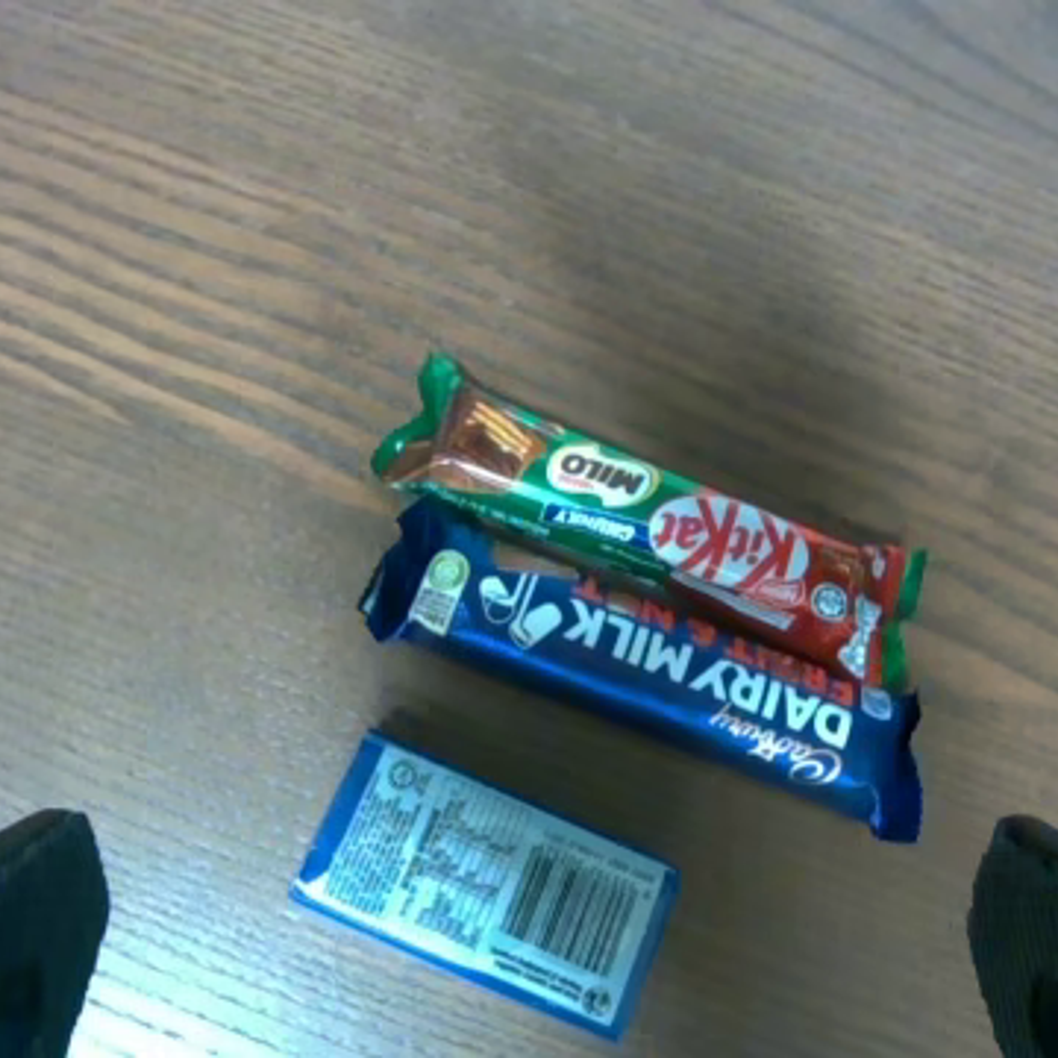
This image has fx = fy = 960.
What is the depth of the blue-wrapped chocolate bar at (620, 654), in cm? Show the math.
Physical size: about 13.7 cm
Edges: (383, 561), (914, 770)
Size in pixels = sqrt((914 - 383)^2 + (770 - 561)^2) = 571 px
Distance = focal length * physical size / size in pixels = 960 * 13.7 / 571 = 23.0 cm
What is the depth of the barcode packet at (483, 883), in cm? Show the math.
Physical size: about 7.5 cm
Edges: (329, 814), (651, 959)
Size in pixels = sqrt((651 - 329)^2 + (959 - 814)^2) = 353 px
Distance = focal length * physical size / size in pixels = 960 * 7.5 / 353 = 20.4 cm
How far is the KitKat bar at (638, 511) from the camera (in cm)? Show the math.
Physical size: about 13.2 cm
Edges: (413, 420), (900, 619)
Size in pixels = sqrt((900 - 413)^2 + (619 - 420)^2) = 526 px
Distance = focal length * physical size / size in pixels = 960 * 13.2 / 526 = 24.1 cm
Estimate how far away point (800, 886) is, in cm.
23.3
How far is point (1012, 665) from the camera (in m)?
0.257
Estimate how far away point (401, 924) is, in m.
0.198
